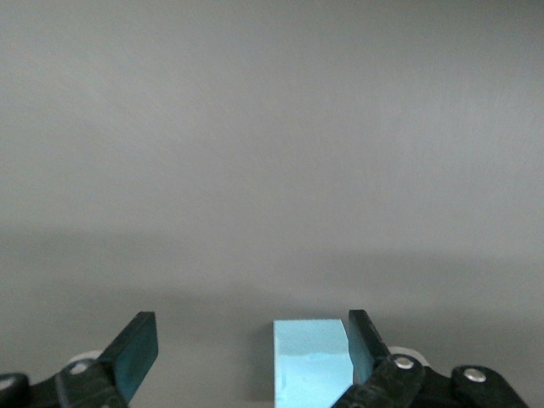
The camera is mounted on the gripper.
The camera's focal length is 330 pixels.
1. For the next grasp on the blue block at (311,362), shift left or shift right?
Right
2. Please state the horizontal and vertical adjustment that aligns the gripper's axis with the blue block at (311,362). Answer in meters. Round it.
Right 0.04 meters; down 0.06 meters
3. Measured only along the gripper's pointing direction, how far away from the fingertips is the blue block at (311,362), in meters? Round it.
Approximately 0.08 meters
